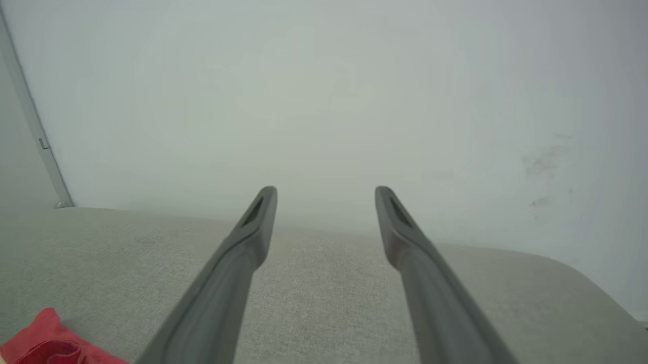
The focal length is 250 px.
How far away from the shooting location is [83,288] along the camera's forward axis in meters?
0.30

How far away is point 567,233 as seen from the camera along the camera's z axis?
1.752 feet

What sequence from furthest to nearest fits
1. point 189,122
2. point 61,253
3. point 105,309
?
point 189,122 → point 61,253 → point 105,309

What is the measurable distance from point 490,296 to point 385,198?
1.053 ft

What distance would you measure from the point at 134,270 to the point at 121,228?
0.17 m

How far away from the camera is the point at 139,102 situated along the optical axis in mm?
652

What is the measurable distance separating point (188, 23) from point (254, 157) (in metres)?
0.34

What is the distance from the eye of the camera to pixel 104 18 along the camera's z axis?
0.59m

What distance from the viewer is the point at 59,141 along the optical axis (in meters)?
0.77

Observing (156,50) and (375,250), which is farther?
(156,50)

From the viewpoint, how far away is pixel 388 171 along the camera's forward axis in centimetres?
57.1

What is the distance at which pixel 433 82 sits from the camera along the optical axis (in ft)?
1.62

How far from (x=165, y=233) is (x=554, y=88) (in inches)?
30.59

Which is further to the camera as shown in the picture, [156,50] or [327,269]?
[156,50]

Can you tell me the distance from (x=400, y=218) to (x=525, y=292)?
36.2 cm

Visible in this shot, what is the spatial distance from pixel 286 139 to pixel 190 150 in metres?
0.28

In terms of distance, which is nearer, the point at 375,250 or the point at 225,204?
the point at 375,250

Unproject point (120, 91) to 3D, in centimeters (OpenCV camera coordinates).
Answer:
(-54.6, -23.4, 65.3)

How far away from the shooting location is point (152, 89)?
24.81 inches

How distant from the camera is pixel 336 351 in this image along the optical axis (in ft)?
0.77

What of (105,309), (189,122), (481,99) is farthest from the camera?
(189,122)

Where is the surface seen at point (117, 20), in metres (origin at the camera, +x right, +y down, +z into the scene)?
(-0.511, -0.391, 0.590)

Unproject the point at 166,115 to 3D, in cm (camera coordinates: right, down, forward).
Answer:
(-41.1, -16.4, 64.6)
